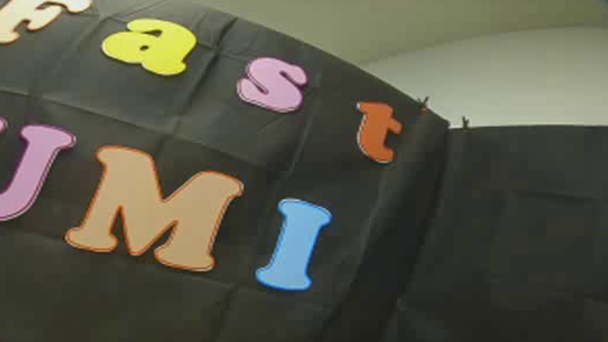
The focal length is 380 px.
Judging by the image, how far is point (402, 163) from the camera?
1.031m

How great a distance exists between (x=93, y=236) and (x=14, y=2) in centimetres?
82.9

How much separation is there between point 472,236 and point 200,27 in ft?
3.211

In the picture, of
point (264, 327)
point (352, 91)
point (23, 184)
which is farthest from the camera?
point (352, 91)

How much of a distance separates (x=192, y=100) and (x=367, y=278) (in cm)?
68.0

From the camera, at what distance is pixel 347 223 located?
37.02 inches

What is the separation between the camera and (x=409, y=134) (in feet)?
3.512

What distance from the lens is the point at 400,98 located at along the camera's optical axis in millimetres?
1092

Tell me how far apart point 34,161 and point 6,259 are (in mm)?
262

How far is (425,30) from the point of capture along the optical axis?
6.675 ft

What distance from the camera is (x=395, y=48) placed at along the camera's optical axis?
2.241 meters

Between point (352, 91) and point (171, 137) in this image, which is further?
point (352, 91)

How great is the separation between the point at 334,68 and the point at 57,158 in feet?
2.661

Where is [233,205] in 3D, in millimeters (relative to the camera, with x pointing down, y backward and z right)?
(93, -861, -168)

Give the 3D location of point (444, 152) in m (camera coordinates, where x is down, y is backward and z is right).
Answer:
(-0.083, -1.105, 0.446)

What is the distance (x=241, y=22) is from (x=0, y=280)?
1040mm

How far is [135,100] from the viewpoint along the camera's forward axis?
31.87 inches

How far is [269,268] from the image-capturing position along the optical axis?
0.855m

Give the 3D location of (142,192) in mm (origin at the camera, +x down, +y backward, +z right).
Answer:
(47, -758, -355)

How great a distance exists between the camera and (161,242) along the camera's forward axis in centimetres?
75.9

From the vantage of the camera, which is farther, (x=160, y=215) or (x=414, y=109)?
(x=414, y=109)

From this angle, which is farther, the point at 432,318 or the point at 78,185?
the point at 432,318

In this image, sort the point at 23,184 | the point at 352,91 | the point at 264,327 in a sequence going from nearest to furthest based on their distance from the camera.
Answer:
the point at 23,184, the point at 264,327, the point at 352,91
